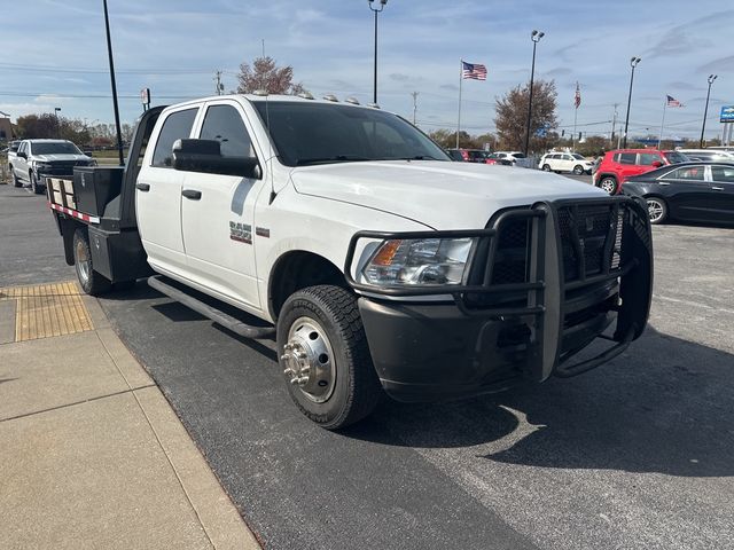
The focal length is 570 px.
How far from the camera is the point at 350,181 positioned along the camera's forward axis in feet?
10.4

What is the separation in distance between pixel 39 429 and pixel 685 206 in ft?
45.0

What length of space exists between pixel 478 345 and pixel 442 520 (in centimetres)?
80

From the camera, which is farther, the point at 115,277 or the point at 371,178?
the point at 115,277

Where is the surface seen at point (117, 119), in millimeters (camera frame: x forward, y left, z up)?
(22844, 10062, 6268)

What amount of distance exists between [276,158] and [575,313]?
206cm

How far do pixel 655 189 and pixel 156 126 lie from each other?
12.1 meters

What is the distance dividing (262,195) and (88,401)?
5.74 ft

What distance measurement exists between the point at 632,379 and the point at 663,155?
21.4 m

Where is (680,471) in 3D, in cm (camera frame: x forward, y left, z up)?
(297, -165, -103)

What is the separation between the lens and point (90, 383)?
156 inches

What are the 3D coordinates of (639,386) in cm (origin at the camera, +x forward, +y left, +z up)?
(404, -194, -80)

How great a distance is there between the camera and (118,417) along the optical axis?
136 inches

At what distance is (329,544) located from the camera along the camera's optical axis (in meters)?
2.39

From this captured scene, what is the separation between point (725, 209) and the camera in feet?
41.5

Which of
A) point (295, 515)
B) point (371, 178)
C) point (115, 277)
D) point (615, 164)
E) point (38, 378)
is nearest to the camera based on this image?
point (295, 515)

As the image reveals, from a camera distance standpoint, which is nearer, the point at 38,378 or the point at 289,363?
the point at 289,363

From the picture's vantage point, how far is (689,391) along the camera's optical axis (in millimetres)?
3971

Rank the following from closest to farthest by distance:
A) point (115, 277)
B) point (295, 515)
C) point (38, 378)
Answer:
1. point (295, 515)
2. point (38, 378)
3. point (115, 277)

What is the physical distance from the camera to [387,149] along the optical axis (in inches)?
170

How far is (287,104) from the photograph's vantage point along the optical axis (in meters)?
4.22

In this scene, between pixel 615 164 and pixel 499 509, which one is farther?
pixel 615 164

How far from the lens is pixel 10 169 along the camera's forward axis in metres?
25.2
